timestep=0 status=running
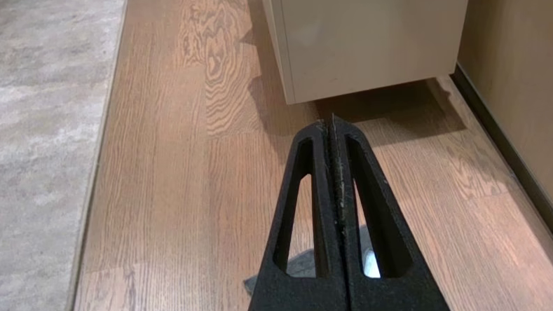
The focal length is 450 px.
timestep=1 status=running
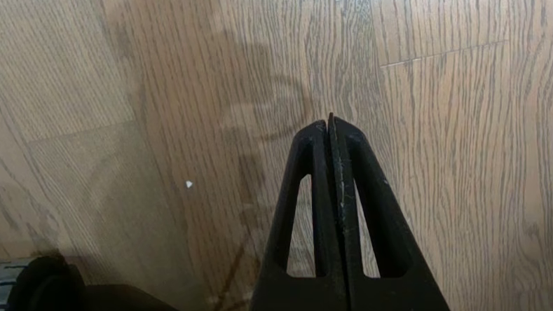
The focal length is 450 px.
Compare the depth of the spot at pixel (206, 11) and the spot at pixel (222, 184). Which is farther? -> The spot at pixel (222, 184)
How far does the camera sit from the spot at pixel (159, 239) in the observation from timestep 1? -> 52.7 cm
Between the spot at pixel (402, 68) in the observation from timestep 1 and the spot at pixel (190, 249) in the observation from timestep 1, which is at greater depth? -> The spot at pixel (190, 249) in the observation from timestep 1
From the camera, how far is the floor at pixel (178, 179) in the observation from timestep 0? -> 101.4 cm
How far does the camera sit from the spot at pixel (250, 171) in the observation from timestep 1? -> 48.9 cm
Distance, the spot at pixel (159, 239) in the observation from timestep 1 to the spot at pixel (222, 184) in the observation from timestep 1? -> 10.7 cm
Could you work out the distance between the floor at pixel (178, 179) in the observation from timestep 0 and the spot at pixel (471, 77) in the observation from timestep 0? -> 71.0 cm
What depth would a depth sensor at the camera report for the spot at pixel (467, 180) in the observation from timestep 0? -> 92.2 cm
